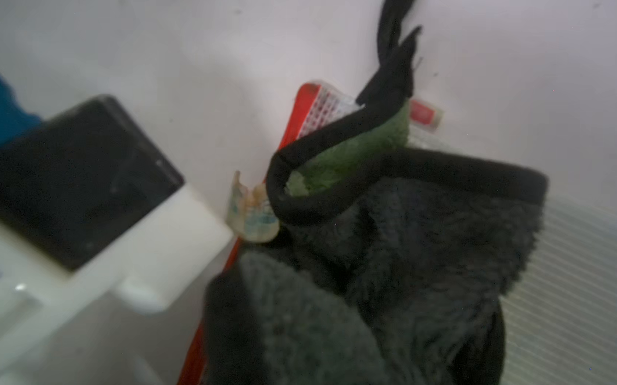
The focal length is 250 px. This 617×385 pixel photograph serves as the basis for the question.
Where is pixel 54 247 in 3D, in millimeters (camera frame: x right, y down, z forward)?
(-51, 11, 52)

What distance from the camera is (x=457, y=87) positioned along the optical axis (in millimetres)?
104

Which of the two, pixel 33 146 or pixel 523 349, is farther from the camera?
pixel 523 349

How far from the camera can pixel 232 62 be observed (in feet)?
0.369

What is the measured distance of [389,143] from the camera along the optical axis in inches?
3.85

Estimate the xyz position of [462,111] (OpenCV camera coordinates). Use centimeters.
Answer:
(6.5, -3.2, 10.3)

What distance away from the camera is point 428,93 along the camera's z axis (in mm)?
104

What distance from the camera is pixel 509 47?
104mm

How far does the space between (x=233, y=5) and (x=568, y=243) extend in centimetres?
17.0

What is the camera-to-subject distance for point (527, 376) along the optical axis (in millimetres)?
91

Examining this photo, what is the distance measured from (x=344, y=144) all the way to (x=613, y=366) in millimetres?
134

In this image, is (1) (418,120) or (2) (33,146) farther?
(1) (418,120)

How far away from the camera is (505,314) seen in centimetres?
9.4

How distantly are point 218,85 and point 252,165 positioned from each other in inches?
1.44

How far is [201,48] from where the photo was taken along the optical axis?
4.49 inches

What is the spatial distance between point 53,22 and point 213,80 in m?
0.078

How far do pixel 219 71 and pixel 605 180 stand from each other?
0.551 ft

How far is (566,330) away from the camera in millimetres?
91

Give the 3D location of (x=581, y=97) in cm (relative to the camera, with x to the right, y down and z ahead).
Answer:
(11.5, -3.7, 9.9)
